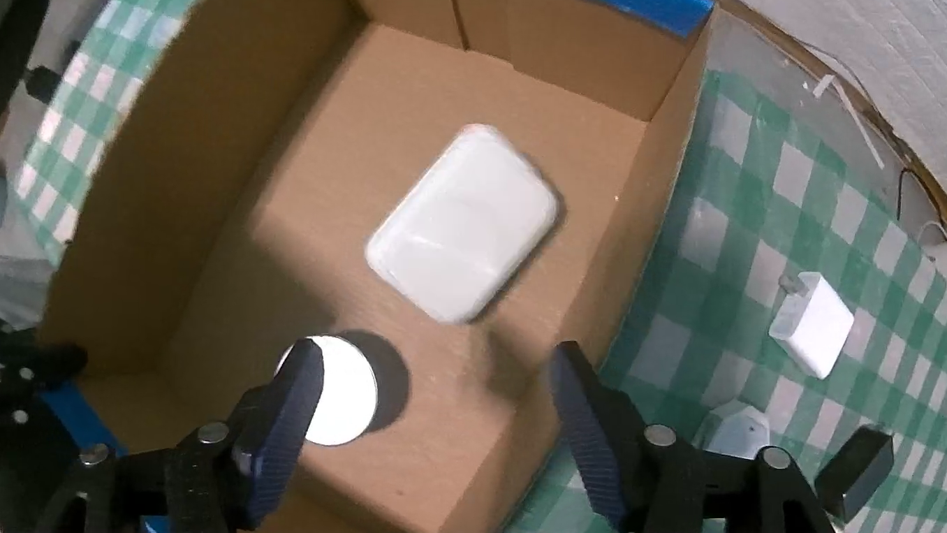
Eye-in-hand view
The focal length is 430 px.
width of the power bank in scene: 3.7in
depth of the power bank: 8.4in
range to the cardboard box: 8.7in
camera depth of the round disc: 8.1in
